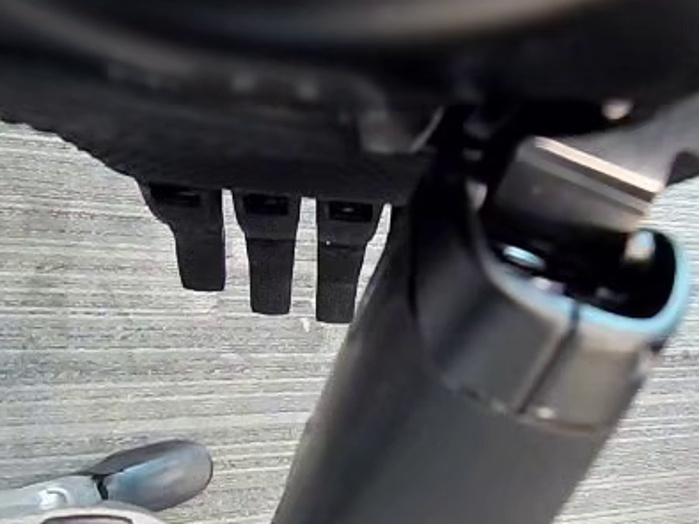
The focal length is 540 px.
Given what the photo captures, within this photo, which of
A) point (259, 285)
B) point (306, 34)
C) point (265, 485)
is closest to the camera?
point (306, 34)

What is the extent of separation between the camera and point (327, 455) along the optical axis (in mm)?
68

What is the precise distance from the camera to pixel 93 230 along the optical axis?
64.2cm

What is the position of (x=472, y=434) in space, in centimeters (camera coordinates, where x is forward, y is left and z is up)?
(5.6, -1.3, -1.9)

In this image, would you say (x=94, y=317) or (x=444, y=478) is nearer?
(x=444, y=478)

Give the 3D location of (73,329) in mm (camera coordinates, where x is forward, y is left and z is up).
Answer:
(610, 311, -78)

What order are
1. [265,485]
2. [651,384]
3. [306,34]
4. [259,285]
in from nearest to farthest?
[306,34] → [259,285] → [265,485] → [651,384]

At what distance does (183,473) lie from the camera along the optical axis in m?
0.560

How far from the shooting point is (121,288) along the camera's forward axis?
0.633 m

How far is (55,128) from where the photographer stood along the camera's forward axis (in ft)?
0.210

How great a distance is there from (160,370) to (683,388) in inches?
30.05

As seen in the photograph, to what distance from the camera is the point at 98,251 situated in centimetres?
63.7

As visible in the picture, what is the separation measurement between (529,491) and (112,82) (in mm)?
61

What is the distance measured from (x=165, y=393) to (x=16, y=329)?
17.2 centimetres

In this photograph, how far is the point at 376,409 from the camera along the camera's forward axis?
61 millimetres

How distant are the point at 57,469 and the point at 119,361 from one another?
131mm

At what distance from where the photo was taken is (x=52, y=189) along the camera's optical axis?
0.643 m

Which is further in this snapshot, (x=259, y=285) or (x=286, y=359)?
(x=286, y=359)

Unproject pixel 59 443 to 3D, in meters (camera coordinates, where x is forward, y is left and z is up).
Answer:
(0.578, 0.318, -0.199)

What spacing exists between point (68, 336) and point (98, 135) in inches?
24.47

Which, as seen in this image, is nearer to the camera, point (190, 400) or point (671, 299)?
point (671, 299)

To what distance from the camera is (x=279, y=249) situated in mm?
157

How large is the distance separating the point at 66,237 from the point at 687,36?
684 millimetres
